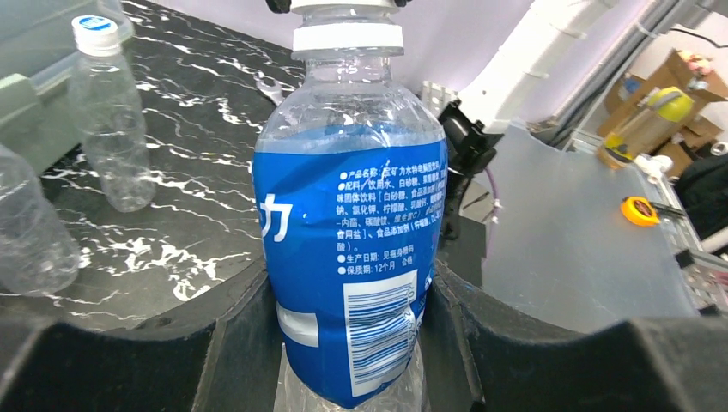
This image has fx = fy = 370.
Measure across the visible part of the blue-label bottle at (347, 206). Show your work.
True size ≈ 5.1 cm
Opposite edges: (256, 206), (443, 206)
Apparent size = 443 − 256 = 187 px
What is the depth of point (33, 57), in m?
0.369
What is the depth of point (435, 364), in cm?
10.8
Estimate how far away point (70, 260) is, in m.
0.360
